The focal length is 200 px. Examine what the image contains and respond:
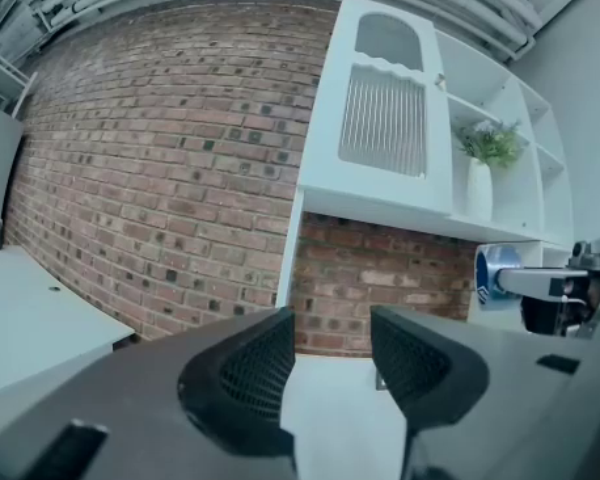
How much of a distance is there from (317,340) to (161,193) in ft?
2.476

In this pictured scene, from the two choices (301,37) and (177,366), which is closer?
(177,366)

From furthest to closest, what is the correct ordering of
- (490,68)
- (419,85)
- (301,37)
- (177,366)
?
1. (301,37)
2. (490,68)
3. (419,85)
4. (177,366)

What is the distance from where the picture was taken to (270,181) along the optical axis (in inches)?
25.73

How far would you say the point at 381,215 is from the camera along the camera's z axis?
44.1 centimetres

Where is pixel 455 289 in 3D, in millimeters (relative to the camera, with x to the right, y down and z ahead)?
(603, 220, 645)

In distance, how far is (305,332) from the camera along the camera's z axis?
0.654m

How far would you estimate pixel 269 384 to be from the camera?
0.098 metres

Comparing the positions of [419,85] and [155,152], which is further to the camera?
[155,152]

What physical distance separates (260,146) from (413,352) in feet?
2.359

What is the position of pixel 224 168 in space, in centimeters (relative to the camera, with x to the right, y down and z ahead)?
(-27.0, -24.2, 65.6)

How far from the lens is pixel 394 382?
0.296 ft

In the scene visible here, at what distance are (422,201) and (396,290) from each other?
43.3cm

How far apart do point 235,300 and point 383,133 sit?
0.649m

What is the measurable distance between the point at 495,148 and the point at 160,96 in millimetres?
1267

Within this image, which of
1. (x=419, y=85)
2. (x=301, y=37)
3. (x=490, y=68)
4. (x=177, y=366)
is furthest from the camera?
(x=301, y=37)

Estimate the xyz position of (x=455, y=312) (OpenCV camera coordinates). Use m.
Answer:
(0.607, 0.320, 0.646)

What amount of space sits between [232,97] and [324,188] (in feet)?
2.155

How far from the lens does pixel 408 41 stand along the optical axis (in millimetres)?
319

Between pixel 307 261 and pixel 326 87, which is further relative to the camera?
pixel 307 261

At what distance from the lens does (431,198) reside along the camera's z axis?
1.034ft

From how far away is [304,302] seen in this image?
0.654 metres

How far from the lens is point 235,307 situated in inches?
25.95
